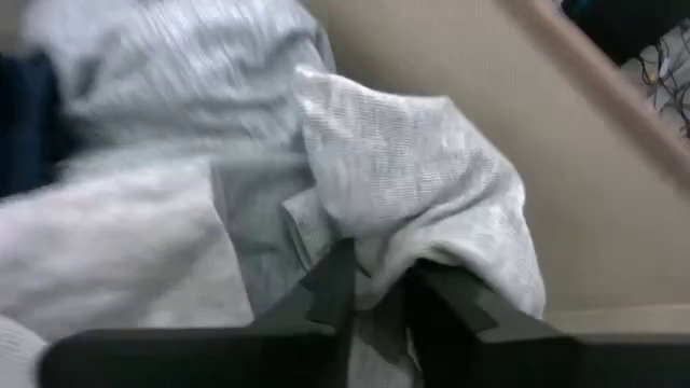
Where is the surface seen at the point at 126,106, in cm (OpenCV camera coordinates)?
(-6.9, -2.8, 10.8)

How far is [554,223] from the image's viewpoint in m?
0.14

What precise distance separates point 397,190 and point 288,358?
0.198 feet

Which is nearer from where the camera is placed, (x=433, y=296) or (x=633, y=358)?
(x=633, y=358)

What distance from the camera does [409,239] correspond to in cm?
8.5

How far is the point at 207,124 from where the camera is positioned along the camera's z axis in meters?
0.11

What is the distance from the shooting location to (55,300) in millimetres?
75

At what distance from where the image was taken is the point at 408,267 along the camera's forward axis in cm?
9.0

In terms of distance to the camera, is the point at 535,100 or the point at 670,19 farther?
the point at 670,19

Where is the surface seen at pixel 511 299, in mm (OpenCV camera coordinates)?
(37, 23, 79)

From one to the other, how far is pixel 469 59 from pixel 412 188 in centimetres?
7.6

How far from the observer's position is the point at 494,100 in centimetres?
13.6

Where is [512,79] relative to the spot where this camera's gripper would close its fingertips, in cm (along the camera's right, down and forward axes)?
(5.1, -6.2, 2.1)

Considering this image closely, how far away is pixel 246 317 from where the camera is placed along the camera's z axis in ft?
0.28

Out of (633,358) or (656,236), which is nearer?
(633,358)

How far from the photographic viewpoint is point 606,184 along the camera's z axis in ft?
0.41

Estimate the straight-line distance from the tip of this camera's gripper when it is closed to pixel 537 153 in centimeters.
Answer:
7.7

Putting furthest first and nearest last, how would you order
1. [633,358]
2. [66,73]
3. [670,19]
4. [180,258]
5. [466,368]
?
[670,19] → [66,73] → [180,258] → [466,368] → [633,358]

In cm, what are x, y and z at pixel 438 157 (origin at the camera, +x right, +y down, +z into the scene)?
(2.4, -1.0, 9.2)

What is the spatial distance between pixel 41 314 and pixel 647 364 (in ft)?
0.34

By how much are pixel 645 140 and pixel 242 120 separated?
0.13 m

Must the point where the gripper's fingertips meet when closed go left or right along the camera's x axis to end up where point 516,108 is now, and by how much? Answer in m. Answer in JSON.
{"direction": "right", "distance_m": 0.054}

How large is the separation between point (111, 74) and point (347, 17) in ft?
0.34

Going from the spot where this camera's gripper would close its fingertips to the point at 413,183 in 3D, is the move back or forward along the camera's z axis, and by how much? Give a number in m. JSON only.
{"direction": "back", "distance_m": 0.019}

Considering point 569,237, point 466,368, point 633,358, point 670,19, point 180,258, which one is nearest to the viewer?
point 633,358

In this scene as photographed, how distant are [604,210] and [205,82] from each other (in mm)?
146

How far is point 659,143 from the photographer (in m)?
0.11
